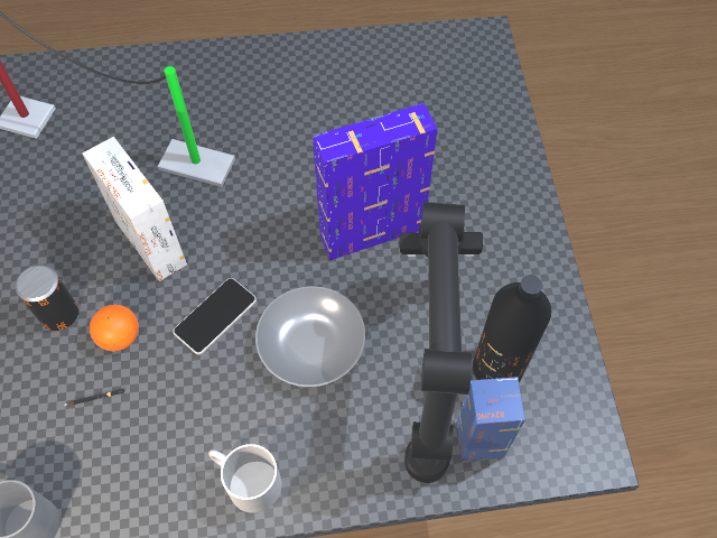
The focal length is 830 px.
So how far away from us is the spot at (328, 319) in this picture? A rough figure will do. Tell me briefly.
Close to 1.4 m.
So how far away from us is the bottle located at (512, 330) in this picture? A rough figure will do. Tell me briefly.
Close to 1.2 m.
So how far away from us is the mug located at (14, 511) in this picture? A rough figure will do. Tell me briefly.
Close to 1.3 m.
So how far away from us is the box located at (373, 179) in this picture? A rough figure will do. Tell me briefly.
Close to 1.3 m.
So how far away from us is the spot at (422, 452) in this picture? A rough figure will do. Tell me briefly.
Close to 1.2 m.
